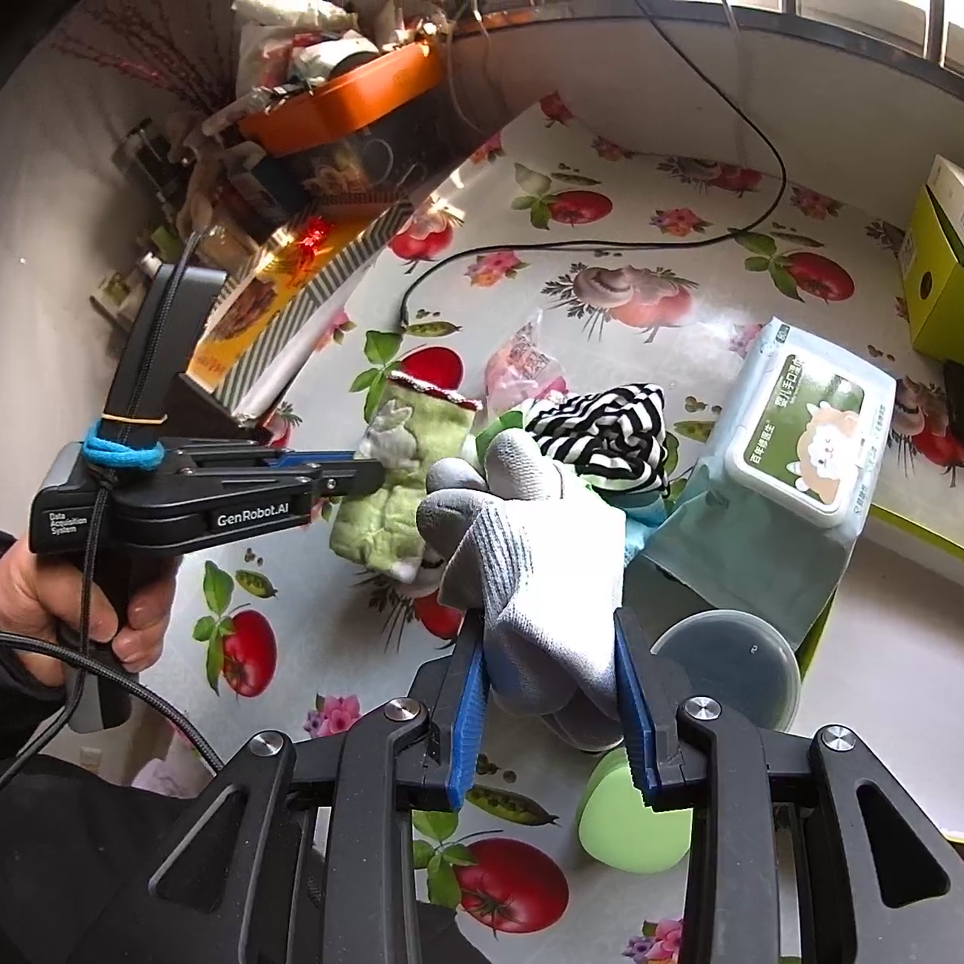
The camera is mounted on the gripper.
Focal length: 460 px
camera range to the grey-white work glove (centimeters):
10
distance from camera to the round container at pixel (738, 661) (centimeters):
17
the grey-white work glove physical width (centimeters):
5
